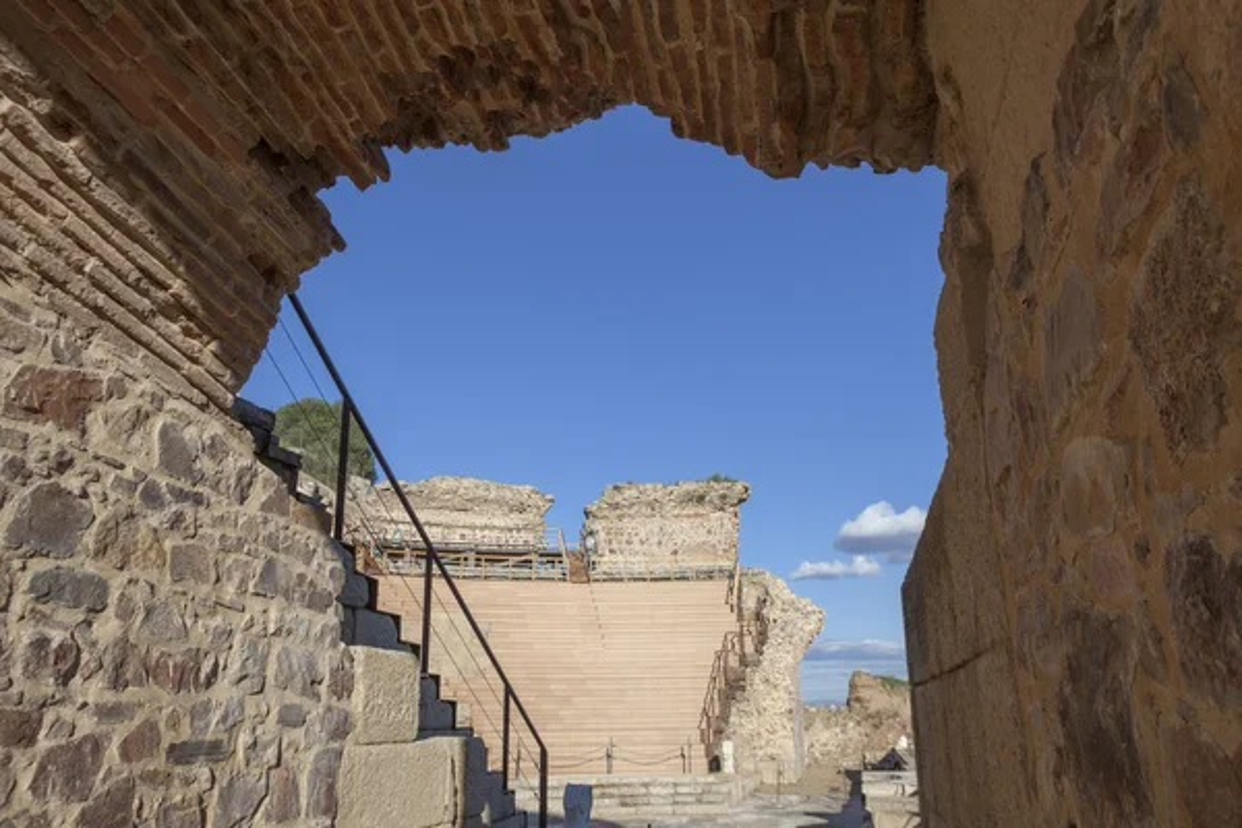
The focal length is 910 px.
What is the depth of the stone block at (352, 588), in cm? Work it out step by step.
Edge pixels: (354, 570), (355, 607)
Physical span ≈ 19.0 cm
Span in pixels = √((355 − 354)² + (607 − 570)²) = 37 px
Depth = focal length × physical span ÷ span in pixels = 910 × 19.0 ÷ 37 = 467.3 cm
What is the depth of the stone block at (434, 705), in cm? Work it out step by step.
Edge pixels: (435, 675), (435, 734)
Physical span ≈ 35.2 cm
Span in pixels = 734 − 675 = 59 px
Depth = focal length × physical span ÷ span in pixels = 910 × 35.2 ÷ 59 = 542.9 cm
